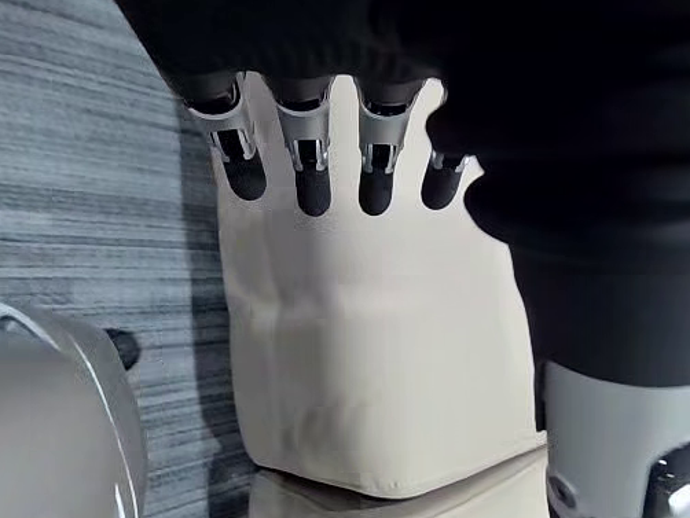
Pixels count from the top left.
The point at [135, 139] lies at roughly 62.8 centimeters from the camera.
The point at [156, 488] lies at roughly 56.9 centimeters from the camera.
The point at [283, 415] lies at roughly 46.7 centimeters from the camera.
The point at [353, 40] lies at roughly 7.0 centimeters from the camera.
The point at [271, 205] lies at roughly 48.7 centimeters from the camera.
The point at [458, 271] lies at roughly 36.9 centimeters from the camera.
